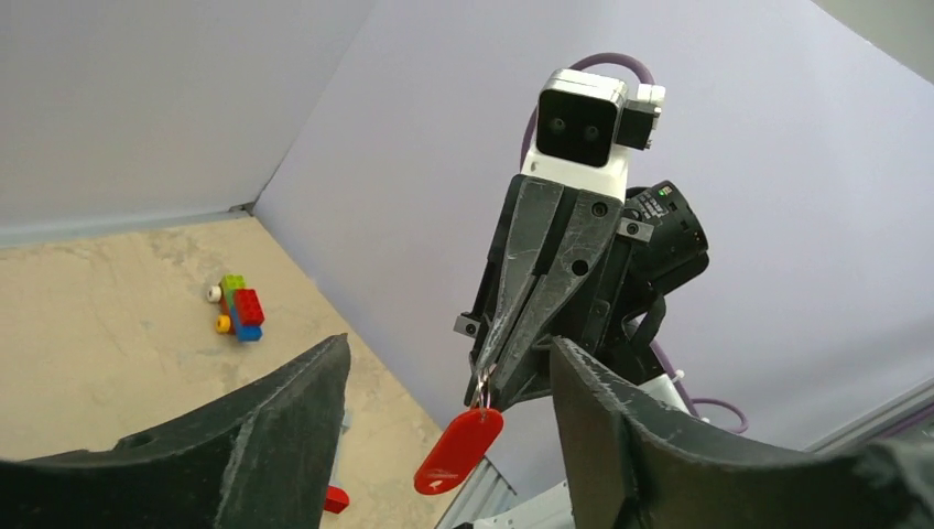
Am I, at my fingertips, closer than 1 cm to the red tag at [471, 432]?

No.

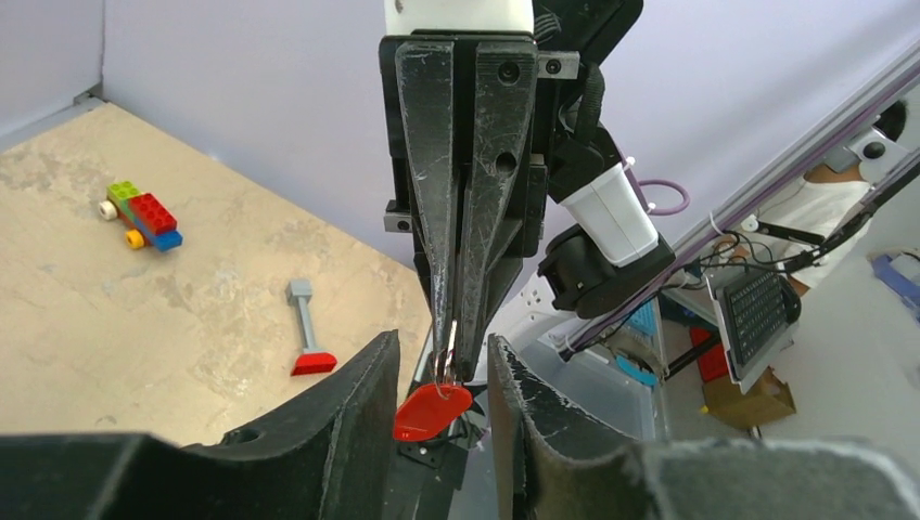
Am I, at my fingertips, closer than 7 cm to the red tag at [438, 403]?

Yes.

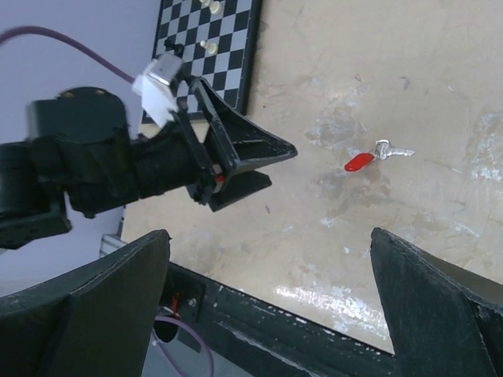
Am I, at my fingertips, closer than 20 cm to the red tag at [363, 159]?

No.

